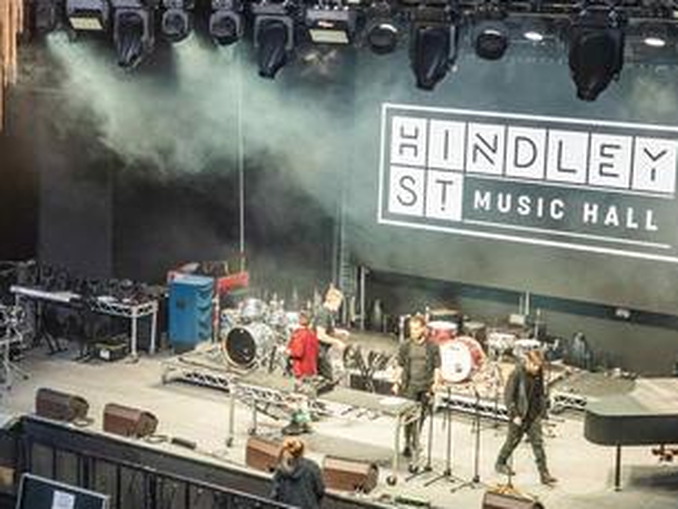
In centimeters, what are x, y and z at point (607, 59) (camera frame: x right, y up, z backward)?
(250, 182, -1373)

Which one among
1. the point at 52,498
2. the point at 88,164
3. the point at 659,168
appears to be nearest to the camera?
the point at 52,498

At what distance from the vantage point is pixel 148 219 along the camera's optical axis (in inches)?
798

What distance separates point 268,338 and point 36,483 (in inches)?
163

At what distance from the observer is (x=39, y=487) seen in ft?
42.4

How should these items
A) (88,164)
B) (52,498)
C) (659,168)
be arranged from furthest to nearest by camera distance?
(88,164) → (659,168) → (52,498)

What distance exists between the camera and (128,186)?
792 inches

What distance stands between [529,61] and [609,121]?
1.23 metres

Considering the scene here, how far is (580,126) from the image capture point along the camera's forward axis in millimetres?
17110

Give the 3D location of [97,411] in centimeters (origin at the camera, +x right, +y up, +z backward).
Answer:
(-263, -171, -1573)

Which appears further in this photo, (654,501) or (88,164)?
(88,164)

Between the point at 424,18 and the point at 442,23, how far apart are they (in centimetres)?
24

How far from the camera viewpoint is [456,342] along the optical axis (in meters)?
15.1

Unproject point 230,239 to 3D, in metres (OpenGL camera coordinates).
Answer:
(-1.49, 0.20, -20.01)

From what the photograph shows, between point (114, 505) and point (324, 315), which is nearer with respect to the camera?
point (114, 505)

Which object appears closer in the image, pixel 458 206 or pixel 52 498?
pixel 52 498

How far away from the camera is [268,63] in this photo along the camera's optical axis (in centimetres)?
1556

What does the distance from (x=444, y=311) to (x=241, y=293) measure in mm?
2825

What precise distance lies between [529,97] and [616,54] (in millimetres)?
3703

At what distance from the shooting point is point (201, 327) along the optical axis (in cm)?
1827

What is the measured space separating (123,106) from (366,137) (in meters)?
3.58

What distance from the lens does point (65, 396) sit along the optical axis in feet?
48.6

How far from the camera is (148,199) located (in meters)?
20.2
